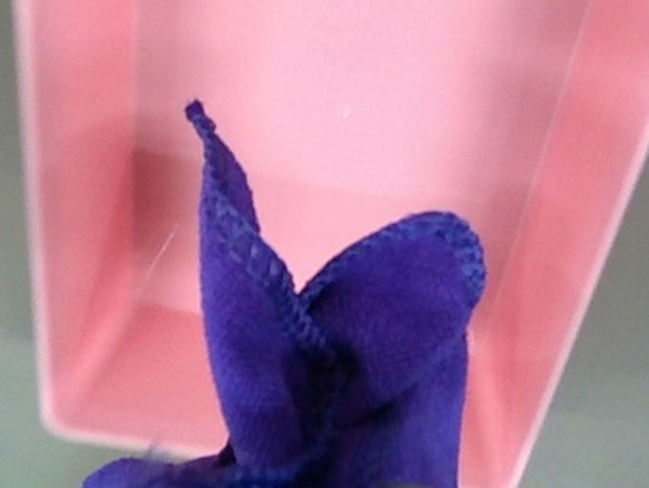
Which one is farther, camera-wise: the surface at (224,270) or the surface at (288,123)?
the surface at (288,123)
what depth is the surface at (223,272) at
154 mm
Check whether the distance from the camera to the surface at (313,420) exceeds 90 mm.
yes
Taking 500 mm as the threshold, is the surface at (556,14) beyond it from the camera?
no
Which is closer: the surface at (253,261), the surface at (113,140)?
the surface at (253,261)
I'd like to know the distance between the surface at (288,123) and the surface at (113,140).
89 mm
